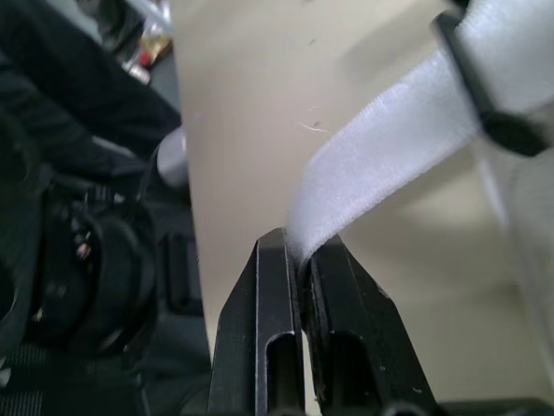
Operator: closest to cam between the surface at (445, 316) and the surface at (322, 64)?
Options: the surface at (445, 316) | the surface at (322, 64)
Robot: the surface at (445, 316)
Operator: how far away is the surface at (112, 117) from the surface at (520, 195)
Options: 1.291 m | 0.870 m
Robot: 0.870 m
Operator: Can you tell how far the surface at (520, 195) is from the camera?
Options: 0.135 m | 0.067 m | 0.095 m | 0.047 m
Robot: 0.095 m
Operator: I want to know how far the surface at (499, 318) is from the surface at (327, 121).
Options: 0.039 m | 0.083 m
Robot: 0.083 m
